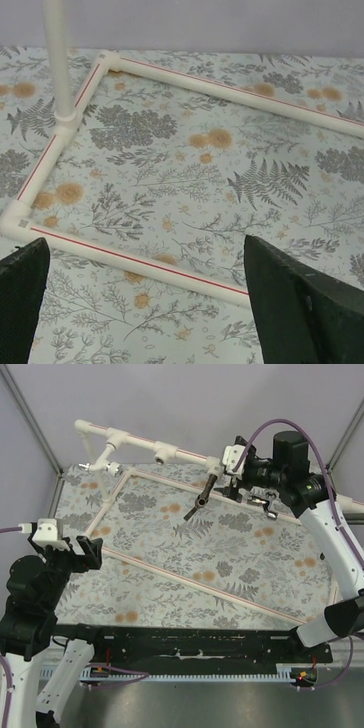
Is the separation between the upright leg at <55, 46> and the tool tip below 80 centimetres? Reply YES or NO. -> YES.
